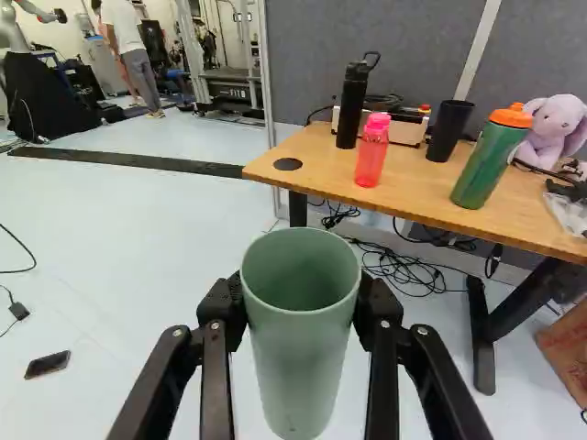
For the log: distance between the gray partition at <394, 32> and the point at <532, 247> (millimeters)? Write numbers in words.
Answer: Eight hundred forty-nine millimetres.
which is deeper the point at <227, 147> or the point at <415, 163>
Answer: The point at <227, 147>.
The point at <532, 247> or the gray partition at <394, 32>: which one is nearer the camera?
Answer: The point at <532, 247>.
